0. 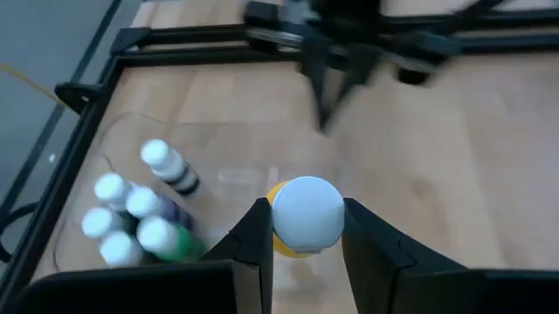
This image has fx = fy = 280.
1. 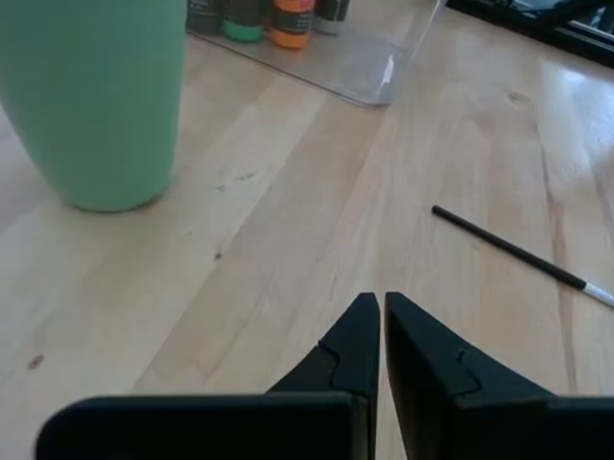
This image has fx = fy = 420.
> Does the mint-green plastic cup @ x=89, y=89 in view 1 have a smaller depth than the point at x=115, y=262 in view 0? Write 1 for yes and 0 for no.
1
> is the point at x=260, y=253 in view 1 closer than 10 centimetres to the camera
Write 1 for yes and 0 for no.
0
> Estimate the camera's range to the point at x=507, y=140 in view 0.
35.2 centimetres
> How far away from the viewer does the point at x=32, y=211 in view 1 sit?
21.2 centimetres
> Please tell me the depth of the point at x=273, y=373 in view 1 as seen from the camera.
17.8 centimetres
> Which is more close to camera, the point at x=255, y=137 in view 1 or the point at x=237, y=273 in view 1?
the point at x=237, y=273 in view 1
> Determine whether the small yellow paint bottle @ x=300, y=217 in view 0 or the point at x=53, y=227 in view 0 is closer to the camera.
the small yellow paint bottle @ x=300, y=217 in view 0
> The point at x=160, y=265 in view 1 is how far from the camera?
20.4 centimetres
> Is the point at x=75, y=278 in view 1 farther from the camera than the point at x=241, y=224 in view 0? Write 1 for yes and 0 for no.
1
